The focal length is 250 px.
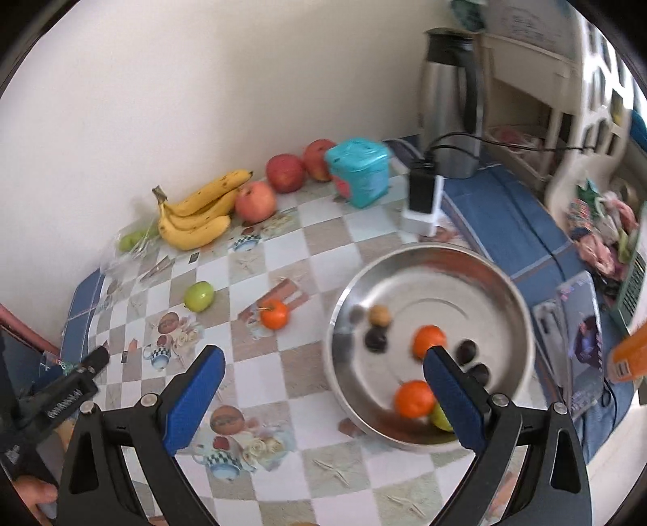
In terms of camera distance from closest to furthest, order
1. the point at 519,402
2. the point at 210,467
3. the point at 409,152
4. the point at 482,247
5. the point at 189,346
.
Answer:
the point at 519,402
the point at 210,467
the point at 482,247
the point at 189,346
the point at 409,152

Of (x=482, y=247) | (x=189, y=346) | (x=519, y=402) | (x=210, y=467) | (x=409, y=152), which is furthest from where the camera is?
(x=409, y=152)

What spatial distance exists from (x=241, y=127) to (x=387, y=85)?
0.309 meters

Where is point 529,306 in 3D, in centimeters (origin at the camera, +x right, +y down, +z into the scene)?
(26.7, 3.7, 23.6)

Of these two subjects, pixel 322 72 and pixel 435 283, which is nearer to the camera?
pixel 435 283

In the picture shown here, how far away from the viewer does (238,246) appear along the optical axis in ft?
1.318

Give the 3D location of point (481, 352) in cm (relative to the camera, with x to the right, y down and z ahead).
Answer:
(18.1, 8.4, 23.0)

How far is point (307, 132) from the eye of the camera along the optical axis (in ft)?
1.457

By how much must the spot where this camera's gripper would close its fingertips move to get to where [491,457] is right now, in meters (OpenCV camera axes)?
(0.043, 0.010, -0.089)

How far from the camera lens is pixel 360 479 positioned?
0.631ft

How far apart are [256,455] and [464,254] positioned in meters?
0.342

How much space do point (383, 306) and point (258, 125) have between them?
411 mm

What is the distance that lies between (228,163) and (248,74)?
0.197 m

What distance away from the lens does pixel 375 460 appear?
7.91 inches

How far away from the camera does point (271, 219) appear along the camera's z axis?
0.421 m

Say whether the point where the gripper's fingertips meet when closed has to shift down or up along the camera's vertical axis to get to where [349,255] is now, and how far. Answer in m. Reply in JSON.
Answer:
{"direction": "up", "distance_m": 0.067}

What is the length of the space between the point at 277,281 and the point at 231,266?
9.3 centimetres

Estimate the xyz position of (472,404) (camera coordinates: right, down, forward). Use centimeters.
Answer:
(5.0, 4.2, 6.3)

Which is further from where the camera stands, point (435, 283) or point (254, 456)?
point (435, 283)

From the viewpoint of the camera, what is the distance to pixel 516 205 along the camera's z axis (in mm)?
317

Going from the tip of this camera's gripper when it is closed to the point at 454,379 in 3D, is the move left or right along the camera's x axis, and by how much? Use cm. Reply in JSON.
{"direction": "right", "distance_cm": 4.8}

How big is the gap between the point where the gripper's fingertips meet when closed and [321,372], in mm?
155

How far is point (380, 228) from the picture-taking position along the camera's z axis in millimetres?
356

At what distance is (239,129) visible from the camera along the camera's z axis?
0.409m

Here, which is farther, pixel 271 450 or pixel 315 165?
pixel 315 165

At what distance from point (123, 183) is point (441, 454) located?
747 mm

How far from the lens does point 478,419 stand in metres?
0.057
